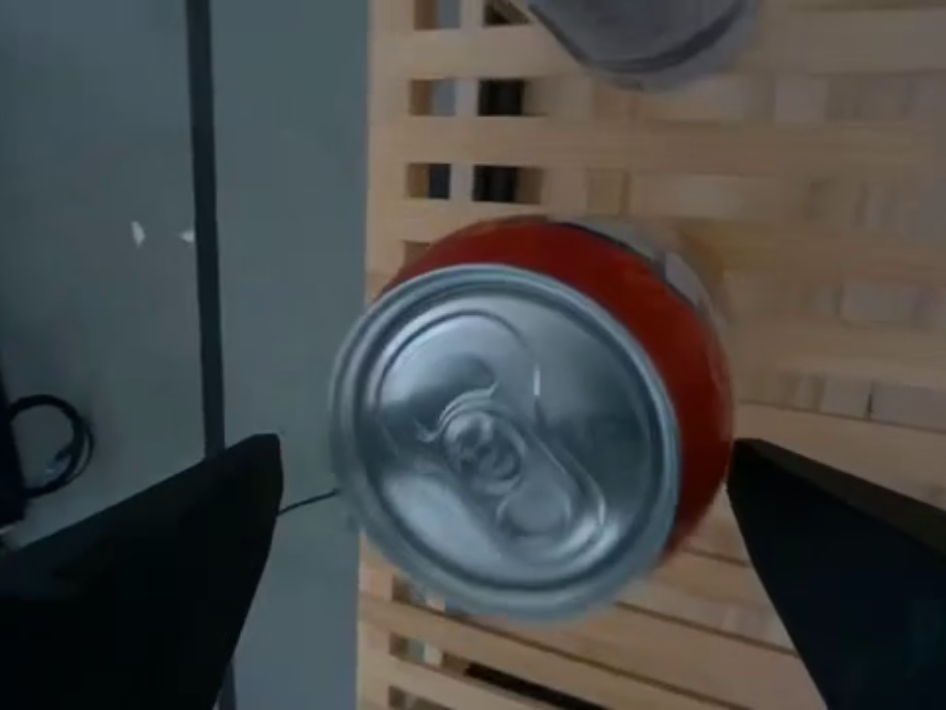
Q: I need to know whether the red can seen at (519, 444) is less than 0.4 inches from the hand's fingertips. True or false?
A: False.
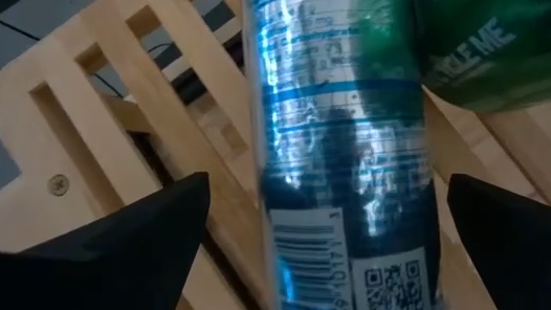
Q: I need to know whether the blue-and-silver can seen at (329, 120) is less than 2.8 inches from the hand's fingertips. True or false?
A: True.
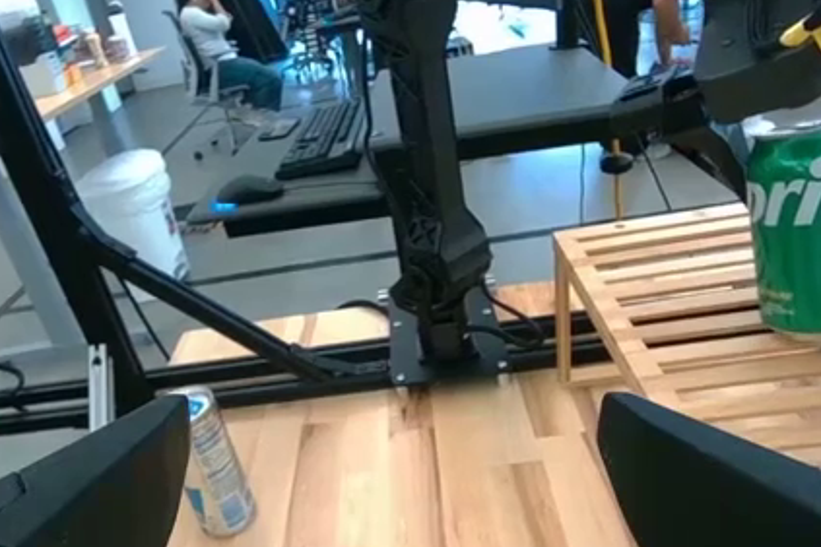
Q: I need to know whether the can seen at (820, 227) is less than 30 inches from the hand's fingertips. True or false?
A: True.
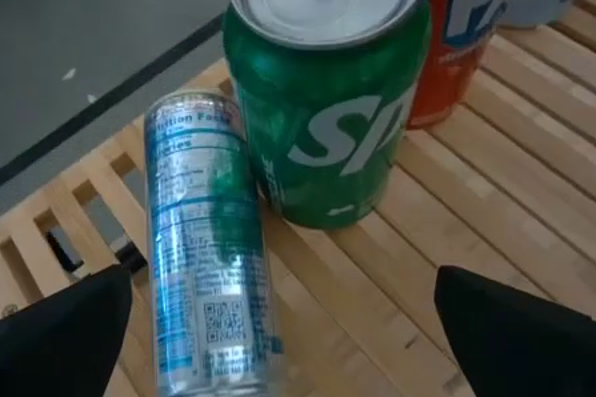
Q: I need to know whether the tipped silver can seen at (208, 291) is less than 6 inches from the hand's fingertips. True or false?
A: True.
